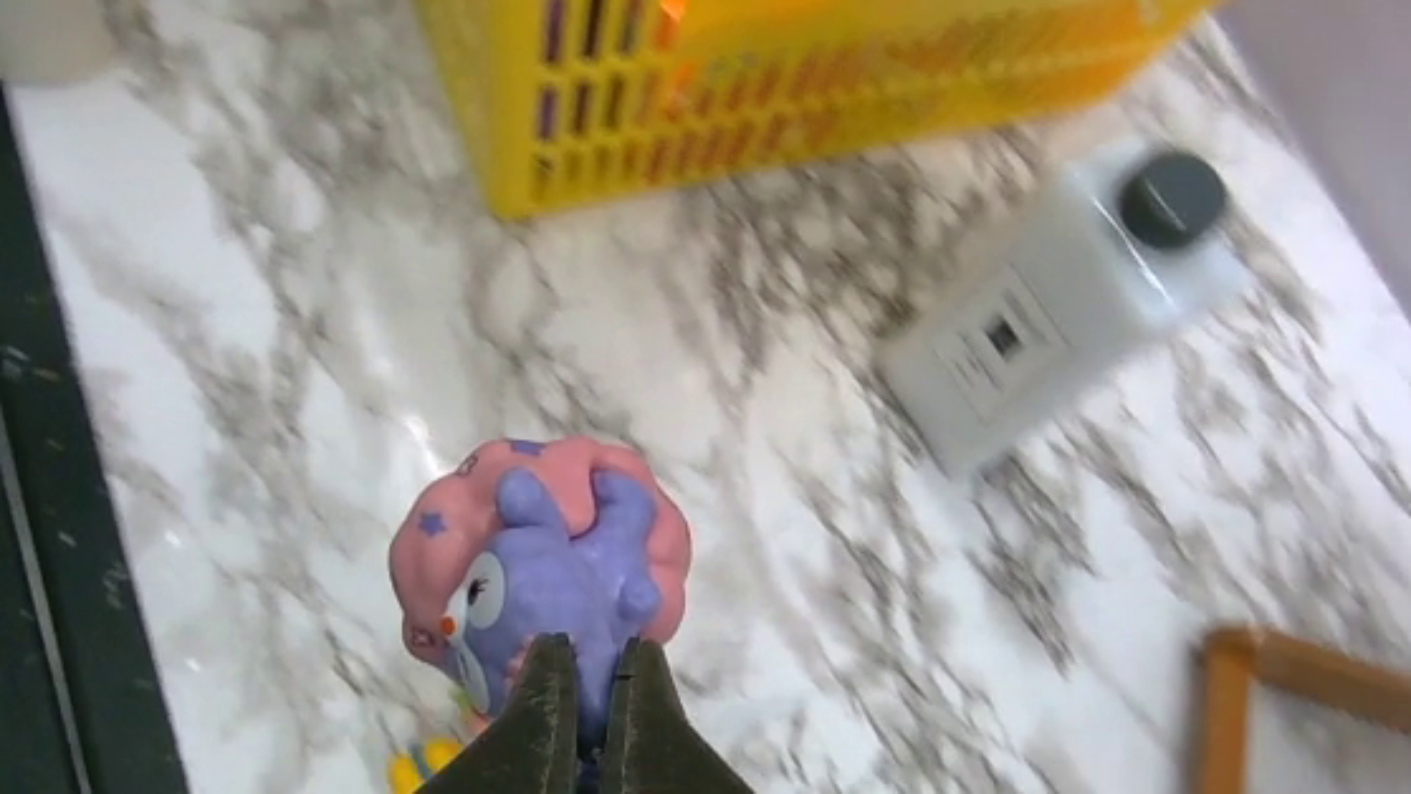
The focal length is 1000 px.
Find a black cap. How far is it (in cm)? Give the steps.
Position in the image: (1172, 198)
Opposite edges: (1135, 236), (1208, 163)
Size in pixels = sqrt((1208 - 1135)**2 + (236 - 163)**2) = 103 px
True size ~ 3.7 cm
Distance from the camera = focal length * true size / size in pixels = 1000 * 3.7 / 103 = 35.9 cm
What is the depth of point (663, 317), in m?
0.49
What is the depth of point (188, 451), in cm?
42.5
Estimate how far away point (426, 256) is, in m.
0.48
